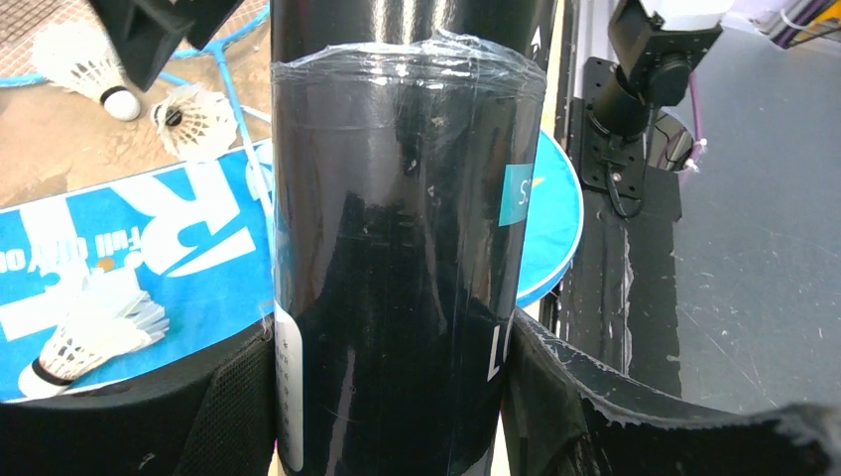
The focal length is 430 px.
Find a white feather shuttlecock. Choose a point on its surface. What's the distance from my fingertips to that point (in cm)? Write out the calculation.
Where the fingertips would meet: pixel (404, 314), depth ≈ 14.8 cm
White feather shuttlecock: pixel (193, 119), depth ≈ 38.2 cm
Ahead = object depth - fingertip depth = 38.2 - 14.8 = 23.4 cm
Right of the fingertips ≈ -20.2 cm
Down from the fingertips ≈ -13.6 cm
Straight-line distance = √(ahead² + right² + down²) = √(23.4² + (-20.2)² + (-13.6)²) = 33.8 cm
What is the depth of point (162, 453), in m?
0.069
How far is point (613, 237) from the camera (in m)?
0.415
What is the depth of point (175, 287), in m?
0.326
